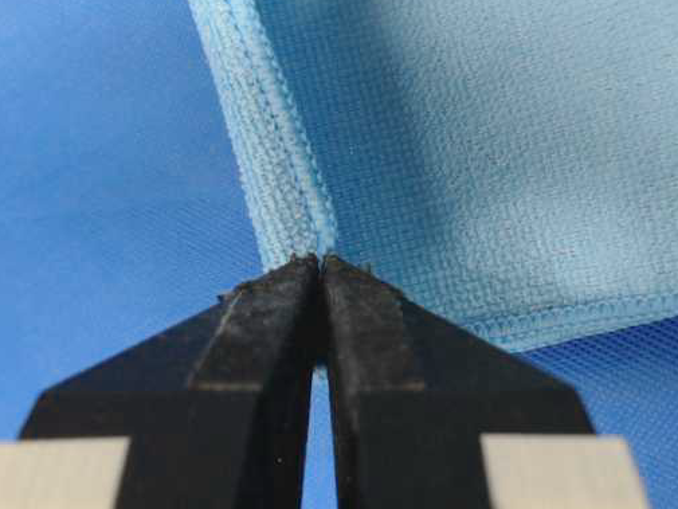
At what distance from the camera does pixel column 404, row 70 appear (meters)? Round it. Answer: I'd say 0.19 meters.
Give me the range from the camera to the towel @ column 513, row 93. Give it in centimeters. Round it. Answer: It's about 18 centimeters away.
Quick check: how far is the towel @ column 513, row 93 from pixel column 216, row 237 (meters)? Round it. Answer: That's roughly 0.07 meters.
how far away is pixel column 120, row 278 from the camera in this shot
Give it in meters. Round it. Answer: That's 0.21 meters.
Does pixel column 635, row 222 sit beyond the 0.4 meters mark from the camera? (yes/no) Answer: No.
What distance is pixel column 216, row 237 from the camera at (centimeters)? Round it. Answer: 20 centimeters, roughly.
